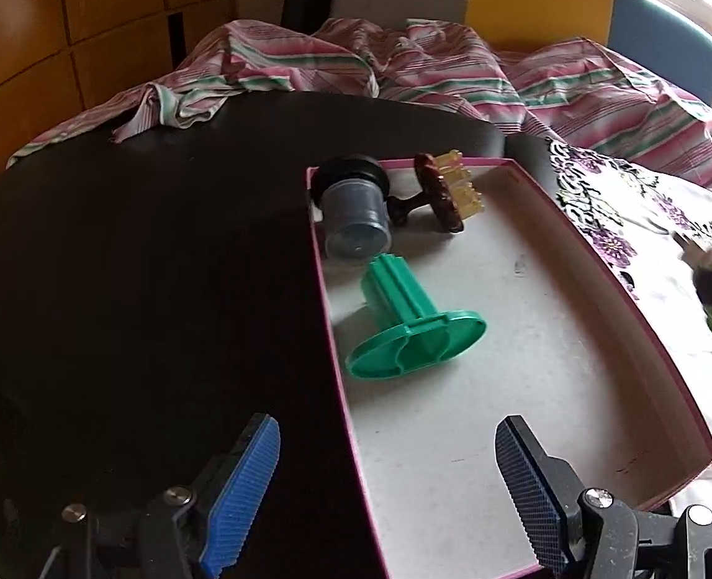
**how far is it the spot at (398, 405) to the spot at (316, 558)
a: 34 mm
b: 55 mm
c: 88 mm**
c

**Check whether the distance from the camera to the spot at (459, 466) exceeds 410 mm.
a: No
b: Yes**
a

**Would the spot at (486, 78) be farther from the viewpoint than the spot at (526, 354)?
a: No
b: Yes**
b

**Could you tell me how far apart the spot at (203, 271) and the spot at (486, 78) really are?
a: 617 mm
b: 1161 mm
c: 2187 mm**
a

**The spot at (398, 405) is less than 100 mm from camera, true?
a: No
b: Yes**
a

**Quick one: depth of the spot at (316, 558)?
a: 140 mm
b: 266 mm**
a

**Quick one: depth of the spot at (541, 480)?
a: 36 mm
b: 151 mm
c: 74 mm**
c

